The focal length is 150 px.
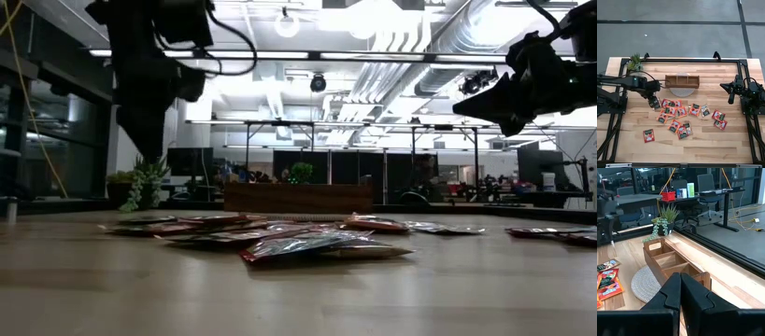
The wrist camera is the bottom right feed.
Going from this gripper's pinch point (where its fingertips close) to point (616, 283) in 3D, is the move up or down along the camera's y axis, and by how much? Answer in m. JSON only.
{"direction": "down", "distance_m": 0.067}

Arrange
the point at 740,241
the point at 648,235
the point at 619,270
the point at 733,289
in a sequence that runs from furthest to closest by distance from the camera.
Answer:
the point at 740,241, the point at 648,235, the point at 619,270, the point at 733,289

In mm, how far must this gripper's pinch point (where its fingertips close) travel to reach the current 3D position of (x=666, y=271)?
230

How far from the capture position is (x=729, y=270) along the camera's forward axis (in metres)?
0.420

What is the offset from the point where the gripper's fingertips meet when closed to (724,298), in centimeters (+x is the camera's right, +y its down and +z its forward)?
(9.0, 8.0, 21.9)

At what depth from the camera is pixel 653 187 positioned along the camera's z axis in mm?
3461

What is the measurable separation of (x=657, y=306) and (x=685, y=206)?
11.829 feet

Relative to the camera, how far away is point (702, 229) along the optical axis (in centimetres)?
350.1

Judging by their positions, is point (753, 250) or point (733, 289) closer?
point (733, 289)

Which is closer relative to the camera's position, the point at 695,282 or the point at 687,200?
the point at 695,282

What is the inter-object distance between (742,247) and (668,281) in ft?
8.682

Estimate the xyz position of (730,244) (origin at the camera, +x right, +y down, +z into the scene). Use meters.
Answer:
(0.828, -0.122, 2.645)

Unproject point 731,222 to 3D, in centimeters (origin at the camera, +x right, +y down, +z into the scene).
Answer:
(120.6, -70.1, 374.4)

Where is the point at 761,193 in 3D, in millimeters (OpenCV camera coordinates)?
(2615, -1889, 5117)

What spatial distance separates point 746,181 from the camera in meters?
4.980

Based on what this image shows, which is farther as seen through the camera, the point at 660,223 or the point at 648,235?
the point at 648,235

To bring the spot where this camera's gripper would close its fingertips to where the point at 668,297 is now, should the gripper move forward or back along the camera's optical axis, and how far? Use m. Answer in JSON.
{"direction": "back", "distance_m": 0.042}

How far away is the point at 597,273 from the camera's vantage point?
449mm

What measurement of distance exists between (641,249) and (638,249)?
0.013m

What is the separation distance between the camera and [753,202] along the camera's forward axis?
536.1cm

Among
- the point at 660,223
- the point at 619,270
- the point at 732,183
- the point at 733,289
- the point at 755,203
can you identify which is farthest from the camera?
the point at 755,203

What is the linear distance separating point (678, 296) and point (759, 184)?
604.2 centimetres

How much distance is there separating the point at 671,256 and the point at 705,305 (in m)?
0.358

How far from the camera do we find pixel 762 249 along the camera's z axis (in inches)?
94.79

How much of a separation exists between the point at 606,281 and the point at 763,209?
508.1cm

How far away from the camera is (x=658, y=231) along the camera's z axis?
712 mm

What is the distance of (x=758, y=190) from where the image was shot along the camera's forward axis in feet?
16.954
